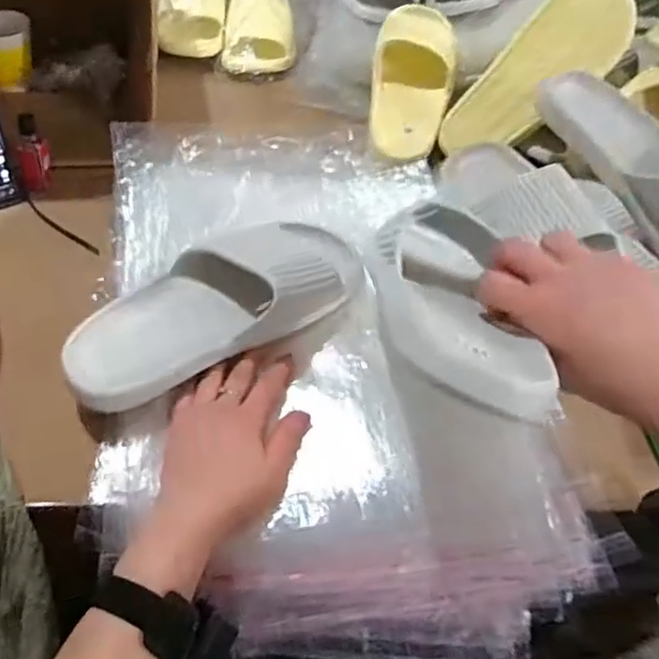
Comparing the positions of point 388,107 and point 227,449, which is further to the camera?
point 388,107

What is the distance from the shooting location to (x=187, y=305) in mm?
512

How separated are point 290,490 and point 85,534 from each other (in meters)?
0.16

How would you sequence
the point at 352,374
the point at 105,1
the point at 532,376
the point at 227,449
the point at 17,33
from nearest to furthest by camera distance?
1. the point at 532,376
2. the point at 227,449
3. the point at 352,374
4. the point at 17,33
5. the point at 105,1

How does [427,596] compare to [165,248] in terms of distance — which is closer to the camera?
[427,596]

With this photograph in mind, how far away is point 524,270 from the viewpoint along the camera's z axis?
44.8cm

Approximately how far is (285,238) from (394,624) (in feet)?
1.04

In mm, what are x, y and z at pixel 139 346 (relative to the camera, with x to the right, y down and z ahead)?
(-151, 13, 488)

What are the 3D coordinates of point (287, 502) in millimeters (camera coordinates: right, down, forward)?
(-35, 127, 490)

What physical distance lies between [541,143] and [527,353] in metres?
0.49

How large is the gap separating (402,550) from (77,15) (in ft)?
2.50

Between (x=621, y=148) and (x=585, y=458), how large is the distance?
1.064ft

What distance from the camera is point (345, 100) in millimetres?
851

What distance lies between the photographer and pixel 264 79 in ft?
2.85

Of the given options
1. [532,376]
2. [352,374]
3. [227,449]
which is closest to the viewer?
[532,376]

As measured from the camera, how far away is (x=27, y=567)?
0.46 metres

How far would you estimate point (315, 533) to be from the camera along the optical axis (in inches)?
19.01

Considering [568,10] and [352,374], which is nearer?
[352,374]

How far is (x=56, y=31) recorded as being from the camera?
2.616 ft

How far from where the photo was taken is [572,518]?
1.696ft

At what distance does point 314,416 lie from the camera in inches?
20.83

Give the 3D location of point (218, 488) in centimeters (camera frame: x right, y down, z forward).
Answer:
(-8.2, 11.4, 46.5)

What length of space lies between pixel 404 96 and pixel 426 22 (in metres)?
0.13
